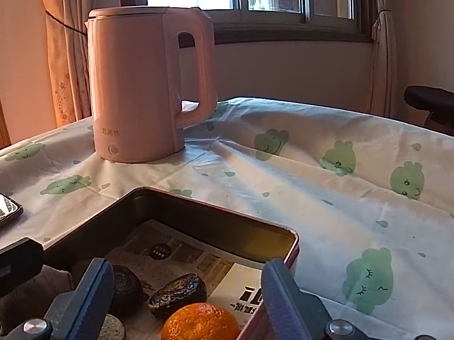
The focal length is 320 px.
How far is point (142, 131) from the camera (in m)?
0.424
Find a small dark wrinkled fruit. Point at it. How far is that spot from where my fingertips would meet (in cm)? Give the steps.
Where the fingertips would meet: pixel (187, 269), depth ~ 12.9 cm
Small dark wrinkled fruit: pixel (186, 291), depth ~ 19.5 cm
Forward = object depth - fingertip depth = 19.5 - 12.9 = 6.6 cm
Right of the fingertips ~ -0.1 cm
Down from the fingertips ~ 3.4 cm
Total distance = sqrt(forward**2 + right**2 + down**2) = sqrt(6.6**2 + (-0.1)**2 + 3.4**2) = 7.4 cm
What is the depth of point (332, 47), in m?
1.643
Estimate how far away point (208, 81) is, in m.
0.399
